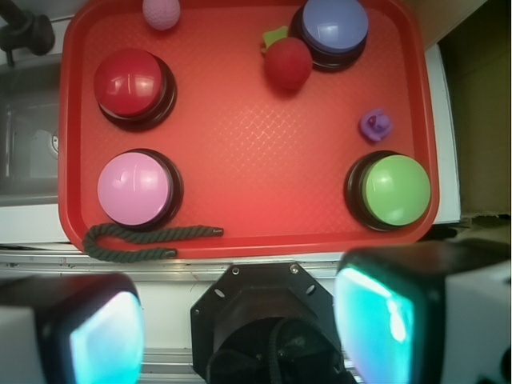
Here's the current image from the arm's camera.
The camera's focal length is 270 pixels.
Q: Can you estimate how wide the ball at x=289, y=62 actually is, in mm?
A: 47
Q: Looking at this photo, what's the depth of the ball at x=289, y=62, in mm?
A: 250
